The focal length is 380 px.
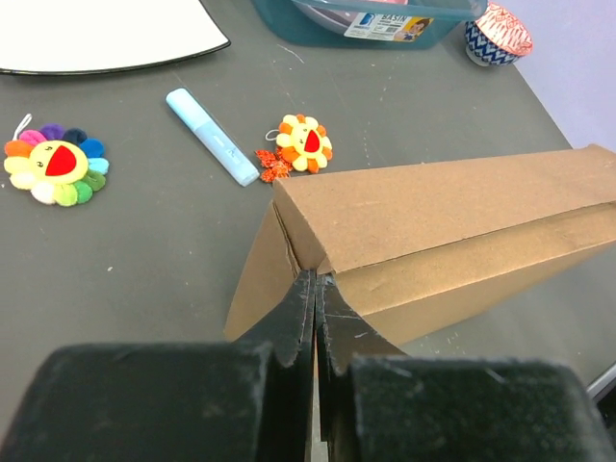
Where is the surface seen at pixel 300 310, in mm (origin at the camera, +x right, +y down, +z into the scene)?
(-3, 21, 102)

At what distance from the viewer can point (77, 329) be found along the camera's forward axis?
275mm

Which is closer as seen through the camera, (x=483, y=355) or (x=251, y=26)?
(x=483, y=355)

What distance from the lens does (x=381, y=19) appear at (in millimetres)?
468

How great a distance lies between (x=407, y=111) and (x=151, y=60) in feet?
1.049

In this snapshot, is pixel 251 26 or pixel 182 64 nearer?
pixel 182 64

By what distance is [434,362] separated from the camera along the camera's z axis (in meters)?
0.033

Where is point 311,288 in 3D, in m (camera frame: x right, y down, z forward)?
(0.000, 0.019, 0.124)

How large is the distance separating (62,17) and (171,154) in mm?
171

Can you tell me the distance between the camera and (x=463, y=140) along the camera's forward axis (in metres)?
0.525

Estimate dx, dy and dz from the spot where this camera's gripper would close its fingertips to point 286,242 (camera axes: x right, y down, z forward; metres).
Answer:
(-0.012, -0.015, 0.012)

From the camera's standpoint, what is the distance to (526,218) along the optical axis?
0.185 meters

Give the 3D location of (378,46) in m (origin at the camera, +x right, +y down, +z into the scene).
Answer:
(0.095, -0.266, 0.538)

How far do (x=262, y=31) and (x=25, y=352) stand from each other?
1.379 feet

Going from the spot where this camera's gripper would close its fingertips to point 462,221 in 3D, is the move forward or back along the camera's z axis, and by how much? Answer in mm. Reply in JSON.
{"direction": "forward", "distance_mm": 21}

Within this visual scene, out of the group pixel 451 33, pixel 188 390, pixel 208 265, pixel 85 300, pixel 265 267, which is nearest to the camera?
pixel 188 390

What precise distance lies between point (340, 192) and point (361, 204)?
1.1 centimetres

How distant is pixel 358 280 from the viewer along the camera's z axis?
0.539 feet

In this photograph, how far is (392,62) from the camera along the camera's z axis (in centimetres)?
54.0

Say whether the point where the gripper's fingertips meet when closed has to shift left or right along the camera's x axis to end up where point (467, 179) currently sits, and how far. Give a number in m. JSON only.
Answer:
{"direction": "right", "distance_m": 0.081}

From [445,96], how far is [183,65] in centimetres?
36.6

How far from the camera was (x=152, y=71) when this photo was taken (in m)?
0.388

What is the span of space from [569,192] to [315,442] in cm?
20.4

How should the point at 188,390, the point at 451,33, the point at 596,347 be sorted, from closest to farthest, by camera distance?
the point at 188,390 < the point at 596,347 < the point at 451,33

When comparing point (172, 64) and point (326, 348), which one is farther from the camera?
point (172, 64)

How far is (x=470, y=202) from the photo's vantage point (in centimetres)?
18.2

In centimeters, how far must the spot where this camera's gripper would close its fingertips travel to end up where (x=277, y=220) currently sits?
3.3
